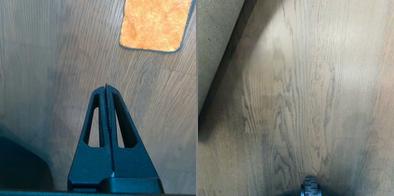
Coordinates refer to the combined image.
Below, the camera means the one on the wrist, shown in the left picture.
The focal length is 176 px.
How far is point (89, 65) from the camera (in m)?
0.42
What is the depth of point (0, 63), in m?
0.43
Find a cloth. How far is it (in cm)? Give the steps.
Position in the image: (155, 25)
Edges: (122, 19), (185, 26)
Apparent size = √((185 − 122)² + (26 − 19)²) = 63 px
True size ≈ 13.2 cm
Distance from the camera = focal length × true size ÷ apparent size = 176 × 13.2 ÷ 63 = 36.9 cm
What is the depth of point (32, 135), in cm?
51.3
